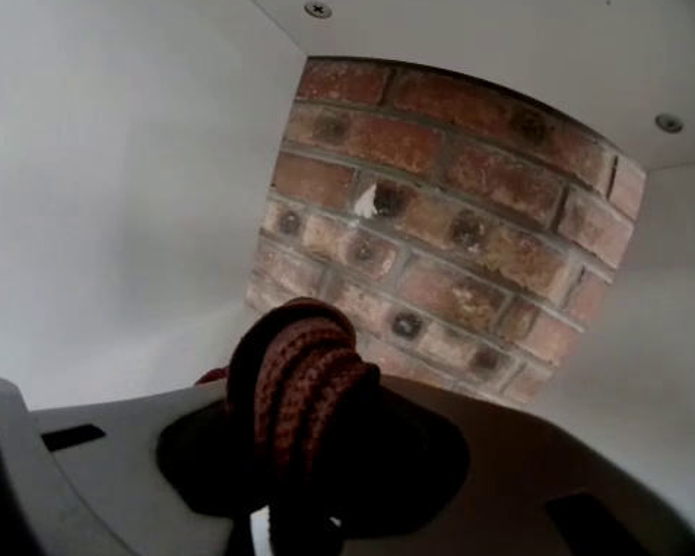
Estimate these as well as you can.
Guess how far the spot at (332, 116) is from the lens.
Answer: Roughly 20.6 centimeters from the viewpoint.
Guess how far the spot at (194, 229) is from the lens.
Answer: Roughly 11.8 centimeters from the viewpoint.
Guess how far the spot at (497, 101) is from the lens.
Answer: Roughly 15.3 centimeters from the viewpoint.
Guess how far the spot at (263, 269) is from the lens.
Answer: Roughly 29.0 centimeters from the viewpoint.
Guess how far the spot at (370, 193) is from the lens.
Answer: Roughly 21.9 centimeters from the viewpoint.
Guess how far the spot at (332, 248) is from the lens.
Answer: Roughly 25.0 centimeters from the viewpoint.
